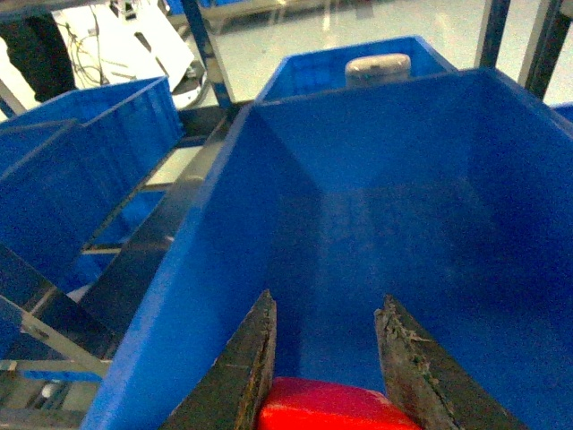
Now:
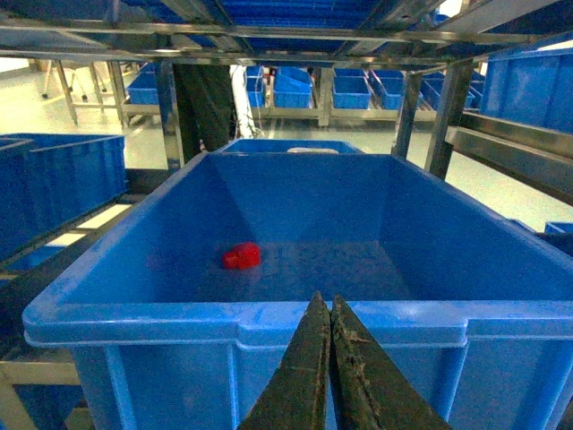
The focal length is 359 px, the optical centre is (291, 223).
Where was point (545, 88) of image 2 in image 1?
out of view
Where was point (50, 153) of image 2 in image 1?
[98, 123]
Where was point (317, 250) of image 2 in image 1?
[392, 198]
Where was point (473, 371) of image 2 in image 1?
out of view
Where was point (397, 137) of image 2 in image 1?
[488, 18]
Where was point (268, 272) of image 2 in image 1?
[338, 236]
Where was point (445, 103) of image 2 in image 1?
out of view
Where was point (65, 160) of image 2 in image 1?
[115, 125]
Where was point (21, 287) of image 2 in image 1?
[103, 286]
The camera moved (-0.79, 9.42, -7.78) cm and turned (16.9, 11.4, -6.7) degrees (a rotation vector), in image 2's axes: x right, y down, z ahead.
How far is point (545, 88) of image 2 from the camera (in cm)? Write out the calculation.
Same point in image 1: out of view, so can't triangulate
Estimated depth ≈ 80.1 cm
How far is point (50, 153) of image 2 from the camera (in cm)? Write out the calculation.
Same point in image 1: (98, 123)
Lens distortion: small
Without the rotation = (98, 123) rotated by (-16.9, -11.4, 6.7) degrees = (15, 198)
Shift in y = 198 − 153 = 45 px
Pixels from centre = 198 − 223 = -25 px
Depth = (focal length × move down − pixels from centre × move ahead) ÷ shift = (359 × 9.42 − (-25) × (-7.78)) ÷ 45 = (3381.78 − 194.5) ÷ 45 = 3187.28 ÷ 45 = 70.8 cm
